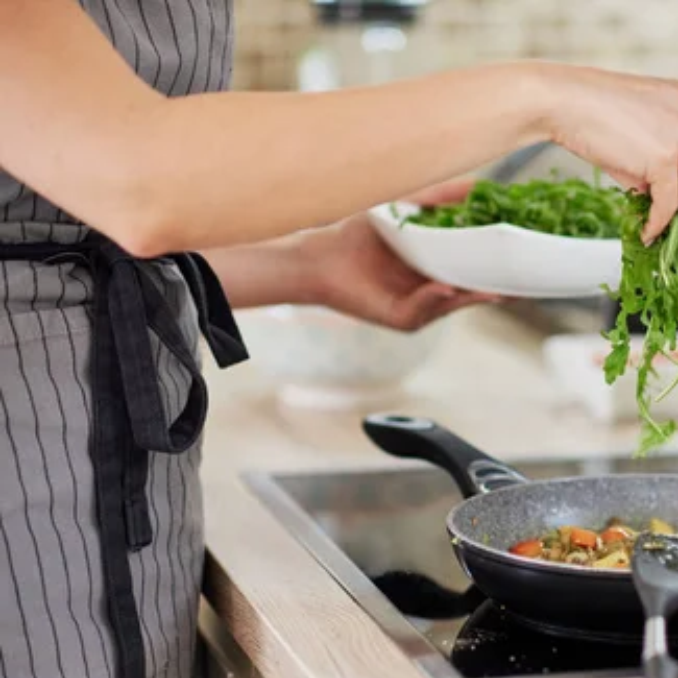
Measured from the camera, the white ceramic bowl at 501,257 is 2.37 m away.
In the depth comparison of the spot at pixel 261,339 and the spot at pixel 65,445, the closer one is the spot at pixel 65,445.
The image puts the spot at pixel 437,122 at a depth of 1.88 m.
